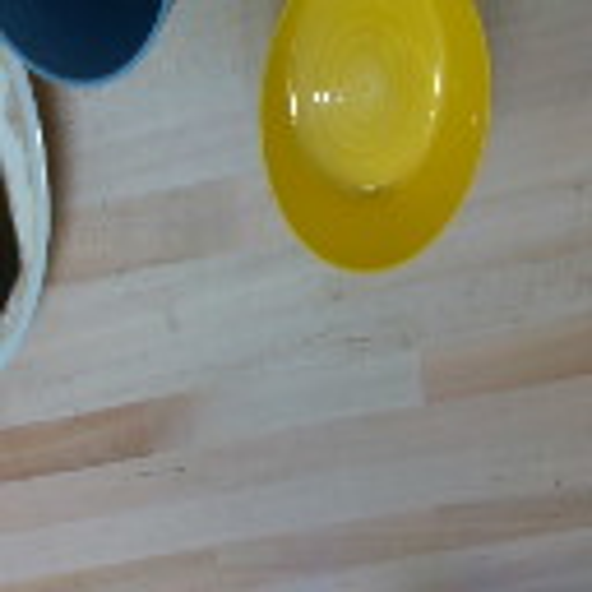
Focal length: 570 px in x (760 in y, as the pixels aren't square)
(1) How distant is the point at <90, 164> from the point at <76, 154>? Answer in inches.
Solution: 0.3 inches
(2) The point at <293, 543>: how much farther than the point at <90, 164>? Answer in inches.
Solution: 3.4 inches
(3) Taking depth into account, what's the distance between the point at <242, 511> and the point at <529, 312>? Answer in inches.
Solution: 8.6 inches
